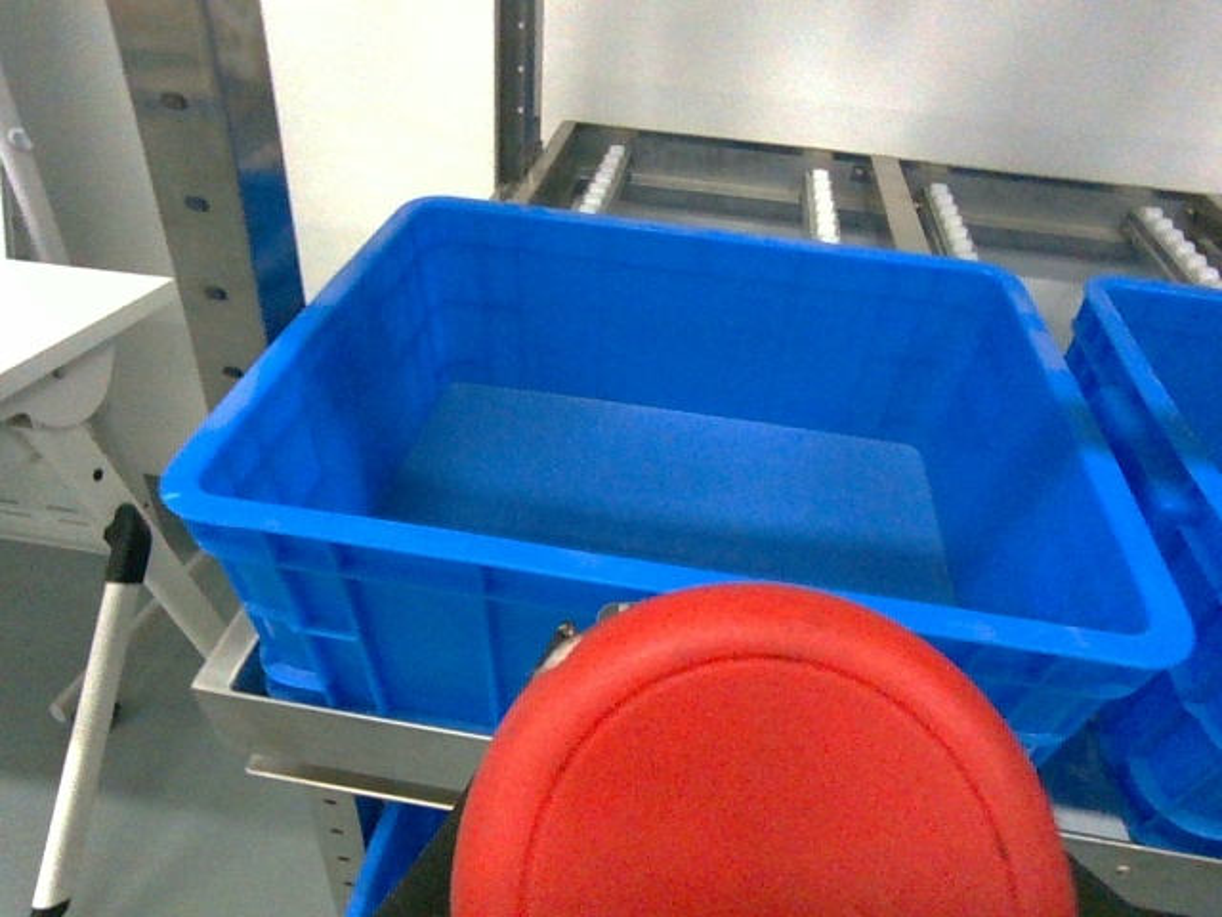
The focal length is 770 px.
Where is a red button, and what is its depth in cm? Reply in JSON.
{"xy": [764, 763], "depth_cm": 7.1}
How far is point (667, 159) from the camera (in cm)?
110.7
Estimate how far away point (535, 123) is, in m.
0.97
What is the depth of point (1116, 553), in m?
0.33
